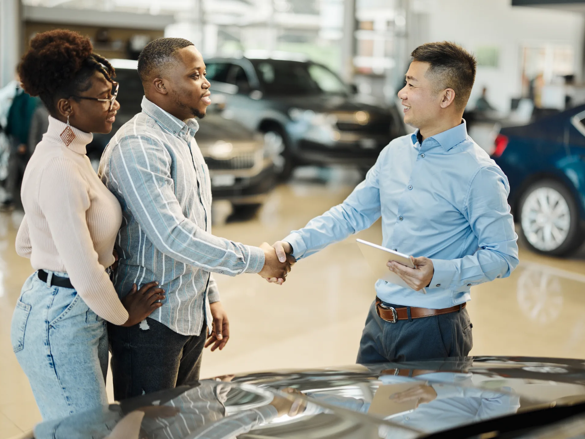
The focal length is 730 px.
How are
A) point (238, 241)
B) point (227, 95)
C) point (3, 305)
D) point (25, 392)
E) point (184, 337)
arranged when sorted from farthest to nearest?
point (227, 95)
point (238, 241)
point (3, 305)
point (25, 392)
point (184, 337)

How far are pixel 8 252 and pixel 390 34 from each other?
15871 millimetres

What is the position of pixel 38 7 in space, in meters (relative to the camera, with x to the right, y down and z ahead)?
(-4.71, -3.92, 13.53)

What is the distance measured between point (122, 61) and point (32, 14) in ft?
19.1

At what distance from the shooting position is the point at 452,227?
2.26 metres

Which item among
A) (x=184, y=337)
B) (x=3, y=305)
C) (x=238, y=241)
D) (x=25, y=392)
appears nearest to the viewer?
(x=184, y=337)

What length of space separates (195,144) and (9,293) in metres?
3.40

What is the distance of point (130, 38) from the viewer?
1563 cm

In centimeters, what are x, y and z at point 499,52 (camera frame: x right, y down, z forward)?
(624, -501, 2197)

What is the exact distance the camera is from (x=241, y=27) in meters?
18.3

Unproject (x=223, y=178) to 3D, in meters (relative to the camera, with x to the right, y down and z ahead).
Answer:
(-0.73, -0.44, 7.81)

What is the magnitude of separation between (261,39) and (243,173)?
11.6 metres

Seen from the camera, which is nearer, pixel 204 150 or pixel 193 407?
pixel 193 407

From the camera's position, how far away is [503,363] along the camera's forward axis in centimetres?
211

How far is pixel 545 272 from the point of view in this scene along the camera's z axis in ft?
20.4

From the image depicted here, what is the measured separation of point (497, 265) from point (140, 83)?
22.0ft

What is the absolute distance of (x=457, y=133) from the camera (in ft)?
7.40

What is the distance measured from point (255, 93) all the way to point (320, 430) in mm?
9383

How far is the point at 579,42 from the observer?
65.3ft

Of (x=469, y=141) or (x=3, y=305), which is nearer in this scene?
(x=469, y=141)

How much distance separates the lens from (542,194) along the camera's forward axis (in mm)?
6727

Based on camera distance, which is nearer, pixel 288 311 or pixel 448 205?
pixel 448 205

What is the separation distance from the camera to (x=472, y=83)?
2.29m
